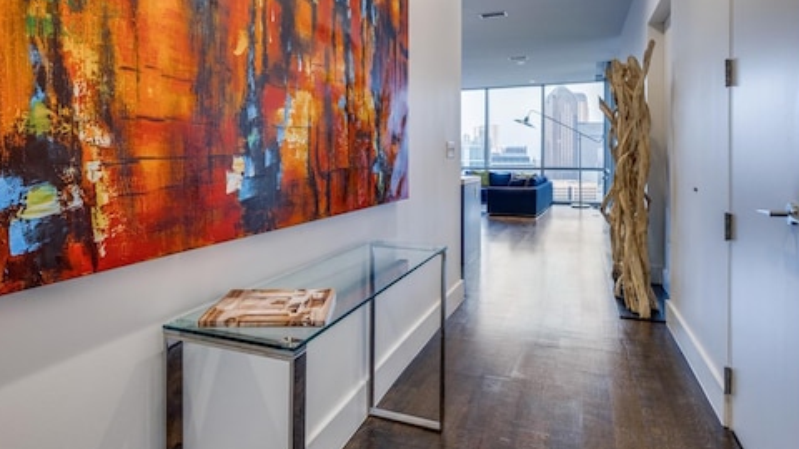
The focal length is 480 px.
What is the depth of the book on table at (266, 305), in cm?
112.4
